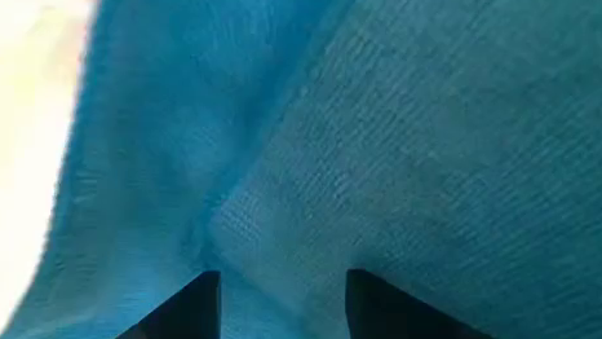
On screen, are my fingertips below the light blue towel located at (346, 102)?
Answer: Yes.
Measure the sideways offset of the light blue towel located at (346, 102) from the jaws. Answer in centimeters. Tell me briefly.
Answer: Best guess: 1.3 centimeters to the right.
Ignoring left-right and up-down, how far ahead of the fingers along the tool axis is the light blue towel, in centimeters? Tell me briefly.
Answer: 0.6 centimeters forward.
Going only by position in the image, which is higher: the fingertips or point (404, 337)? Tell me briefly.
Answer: The fingertips are higher in the image.
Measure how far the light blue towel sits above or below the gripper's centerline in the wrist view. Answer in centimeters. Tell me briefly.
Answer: That's 4.6 centimeters up, gripper frame.
